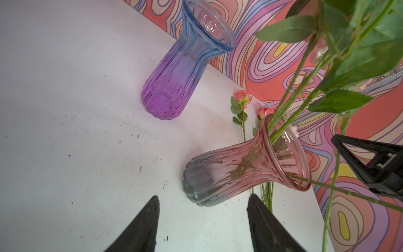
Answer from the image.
Check the distance from my fingertips to the blue-purple vase at [174, 71]. Reply in plain English.
Straight-line range from the fingertips to the blue-purple vase at [174, 71]: 0.217 m.
